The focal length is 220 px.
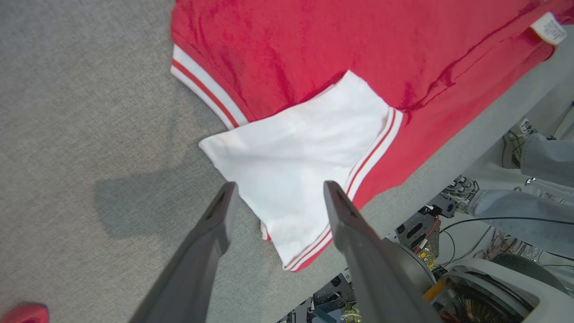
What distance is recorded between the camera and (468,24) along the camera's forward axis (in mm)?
202

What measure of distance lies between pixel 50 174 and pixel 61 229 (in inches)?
1.55

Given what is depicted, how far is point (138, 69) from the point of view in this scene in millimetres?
136

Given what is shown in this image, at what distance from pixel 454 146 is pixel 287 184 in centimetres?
21.3

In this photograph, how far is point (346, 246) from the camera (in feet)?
0.247

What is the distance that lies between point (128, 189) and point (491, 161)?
1.371 metres

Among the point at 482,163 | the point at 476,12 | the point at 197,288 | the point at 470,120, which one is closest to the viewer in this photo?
the point at 197,288

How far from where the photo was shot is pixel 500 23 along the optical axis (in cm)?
21.4

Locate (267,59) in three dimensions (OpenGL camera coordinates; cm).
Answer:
(-1.3, 6.6, -15.2)

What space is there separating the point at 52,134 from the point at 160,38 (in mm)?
89

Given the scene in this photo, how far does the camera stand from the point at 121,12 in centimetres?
12.7

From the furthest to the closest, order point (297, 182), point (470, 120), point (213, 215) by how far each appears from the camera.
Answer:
point (470, 120)
point (297, 182)
point (213, 215)

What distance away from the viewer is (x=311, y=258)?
209 millimetres

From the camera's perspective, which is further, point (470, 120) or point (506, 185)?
point (506, 185)

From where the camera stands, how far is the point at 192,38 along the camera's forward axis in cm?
13.5

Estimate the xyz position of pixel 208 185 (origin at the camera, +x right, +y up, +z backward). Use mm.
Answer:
(-58, -21, -165)

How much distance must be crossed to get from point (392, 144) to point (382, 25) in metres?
0.098

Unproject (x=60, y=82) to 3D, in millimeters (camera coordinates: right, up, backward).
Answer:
(-136, 45, -126)

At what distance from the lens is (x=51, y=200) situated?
0.137 m

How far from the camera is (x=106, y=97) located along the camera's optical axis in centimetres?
13.4

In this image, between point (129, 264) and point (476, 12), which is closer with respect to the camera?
point (129, 264)

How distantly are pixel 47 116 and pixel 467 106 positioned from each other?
0.348 m

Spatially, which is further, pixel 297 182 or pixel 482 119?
pixel 482 119
